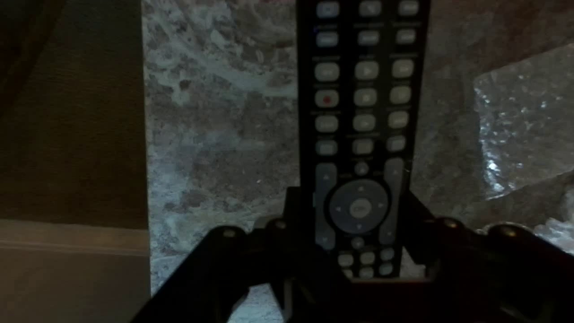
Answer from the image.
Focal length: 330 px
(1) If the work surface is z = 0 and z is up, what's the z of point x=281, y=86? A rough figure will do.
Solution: 0 centimeters
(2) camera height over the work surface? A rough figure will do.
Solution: 18 centimeters
